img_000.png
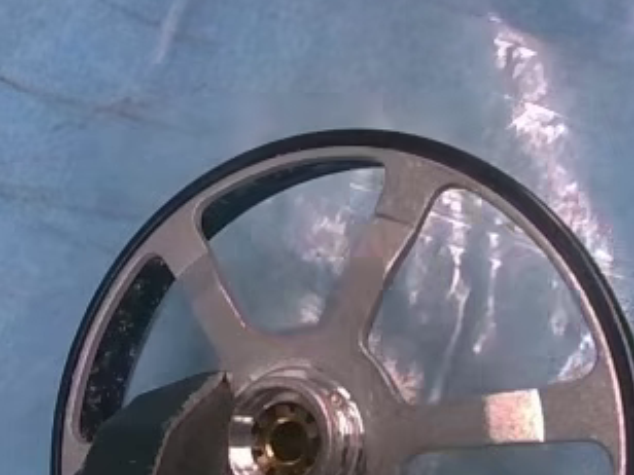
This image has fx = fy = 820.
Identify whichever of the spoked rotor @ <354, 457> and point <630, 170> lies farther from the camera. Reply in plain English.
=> Point <630, 170> is the more distant one.
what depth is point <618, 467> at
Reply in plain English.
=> Approximately 0.091 meters.
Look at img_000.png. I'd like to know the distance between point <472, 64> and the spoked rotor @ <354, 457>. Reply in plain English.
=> The distance is about 0.088 meters.
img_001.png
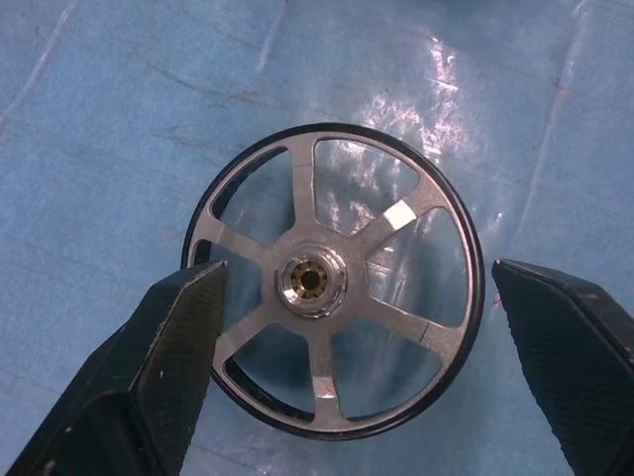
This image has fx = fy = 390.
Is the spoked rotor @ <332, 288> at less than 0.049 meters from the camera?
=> No
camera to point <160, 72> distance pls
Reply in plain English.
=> Close to 0.137 meters.
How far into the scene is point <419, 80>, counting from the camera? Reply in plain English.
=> Its depth is about 0.137 meters.
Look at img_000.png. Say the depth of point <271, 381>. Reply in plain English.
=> It's roughly 0.104 meters from the lens.
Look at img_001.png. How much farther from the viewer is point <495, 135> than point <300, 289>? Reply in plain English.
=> It's 0.034 meters deeper.
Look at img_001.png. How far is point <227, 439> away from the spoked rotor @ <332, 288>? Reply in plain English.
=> Around 0.065 meters, point to point.
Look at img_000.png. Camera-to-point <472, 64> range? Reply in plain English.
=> 0.159 meters from the camera.
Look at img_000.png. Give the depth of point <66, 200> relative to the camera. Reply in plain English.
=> 0.148 meters from the camera.
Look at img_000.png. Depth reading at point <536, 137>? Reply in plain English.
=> Depth: 0.154 meters.
